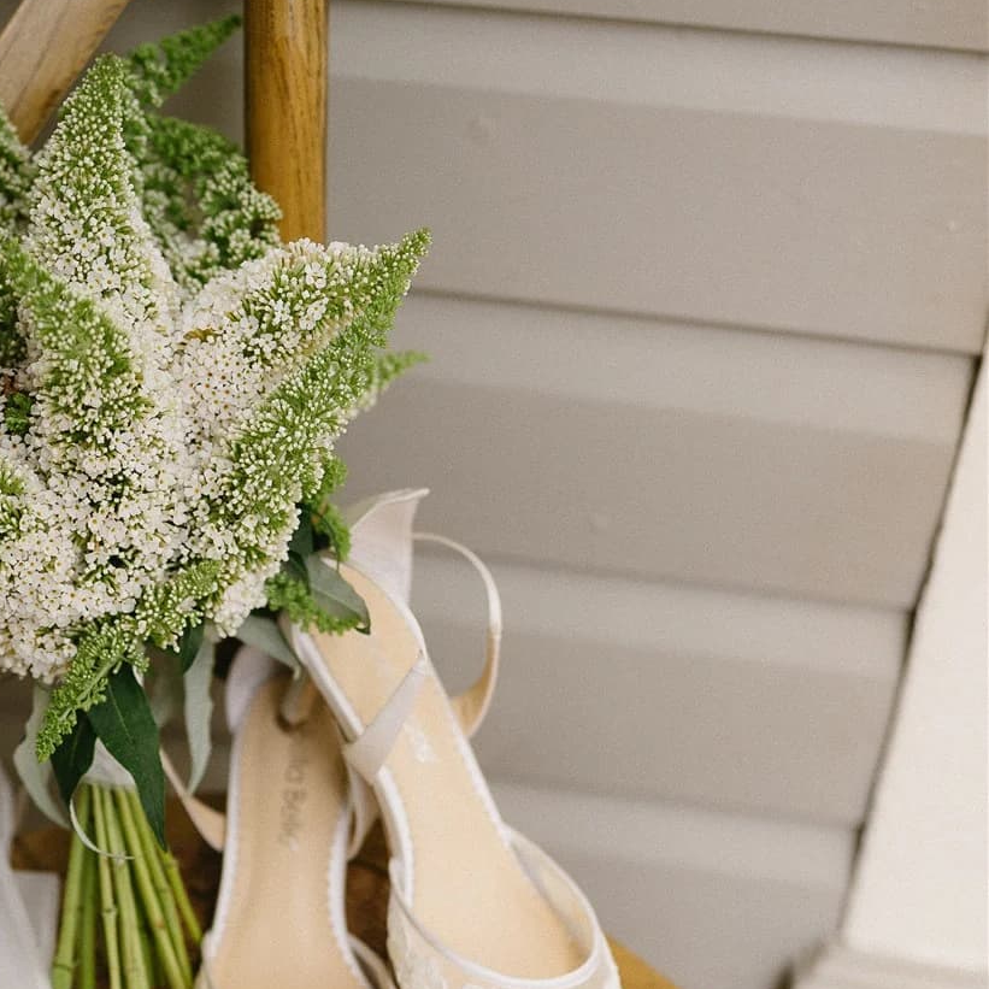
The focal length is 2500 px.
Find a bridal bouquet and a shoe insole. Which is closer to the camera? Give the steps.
Bridal bouquet: pixel (77, 427), depth ~ 76.8 cm
Shoe insole: pixel (445, 810), depth ~ 95.5 cm
Depths: 76.8 < 95.5
Closer: bridal bouquet
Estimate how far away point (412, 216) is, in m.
0.985
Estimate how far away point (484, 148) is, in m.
0.965
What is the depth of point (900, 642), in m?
1.051
